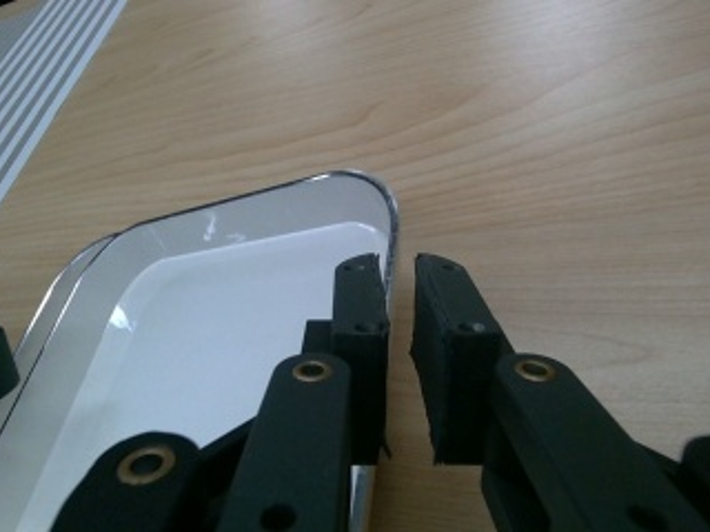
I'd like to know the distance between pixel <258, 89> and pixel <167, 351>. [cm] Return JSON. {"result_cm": 16.9}
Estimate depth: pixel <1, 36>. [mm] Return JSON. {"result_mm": 536}
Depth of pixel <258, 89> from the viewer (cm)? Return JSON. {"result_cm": 28.8}
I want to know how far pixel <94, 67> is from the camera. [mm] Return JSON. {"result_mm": 396}
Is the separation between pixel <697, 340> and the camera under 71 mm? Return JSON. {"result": false}
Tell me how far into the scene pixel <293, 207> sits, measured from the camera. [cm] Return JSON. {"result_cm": 19.1}
